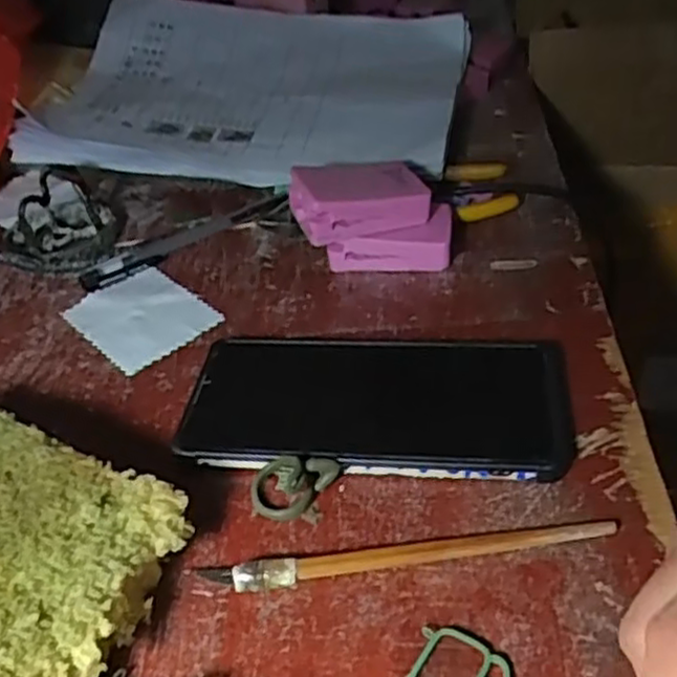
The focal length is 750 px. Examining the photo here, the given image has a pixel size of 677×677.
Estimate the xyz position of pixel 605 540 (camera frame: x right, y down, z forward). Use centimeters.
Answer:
(9.9, 7.5, 27.9)

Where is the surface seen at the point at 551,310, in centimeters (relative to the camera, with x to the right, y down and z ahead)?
(11.0, -1.4, 38.6)

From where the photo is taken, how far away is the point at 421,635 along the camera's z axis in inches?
10.18

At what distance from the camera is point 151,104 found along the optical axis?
1.886ft

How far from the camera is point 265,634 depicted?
0.27m

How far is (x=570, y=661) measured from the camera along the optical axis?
9.71 inches

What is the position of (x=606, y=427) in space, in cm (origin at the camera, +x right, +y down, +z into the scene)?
(11.5, 3.8, 32.3)

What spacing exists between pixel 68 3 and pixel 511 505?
1.815ft

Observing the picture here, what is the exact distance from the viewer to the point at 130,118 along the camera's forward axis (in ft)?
1.83

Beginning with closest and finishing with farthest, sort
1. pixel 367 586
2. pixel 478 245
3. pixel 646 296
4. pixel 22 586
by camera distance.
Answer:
pixel 22 586 < pixel 367 586 < pixel 478 245 < pixel 646 296

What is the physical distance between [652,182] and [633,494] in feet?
1.40

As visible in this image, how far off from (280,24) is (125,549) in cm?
52.9

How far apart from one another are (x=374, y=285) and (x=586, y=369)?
0.420ft

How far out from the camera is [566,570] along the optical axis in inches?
10.74

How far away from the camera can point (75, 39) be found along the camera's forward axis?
2.091ft

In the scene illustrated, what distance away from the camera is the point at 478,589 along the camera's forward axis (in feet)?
0.89

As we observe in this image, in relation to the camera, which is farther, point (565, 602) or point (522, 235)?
point (522, 235)

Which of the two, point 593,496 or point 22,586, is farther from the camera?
point 593,496

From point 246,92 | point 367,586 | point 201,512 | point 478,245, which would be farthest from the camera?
point 246,92

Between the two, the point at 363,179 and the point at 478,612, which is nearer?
the point at 478,612

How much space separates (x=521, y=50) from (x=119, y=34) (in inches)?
13.37

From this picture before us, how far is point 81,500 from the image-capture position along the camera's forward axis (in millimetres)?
269

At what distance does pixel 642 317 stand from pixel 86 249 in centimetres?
49.5
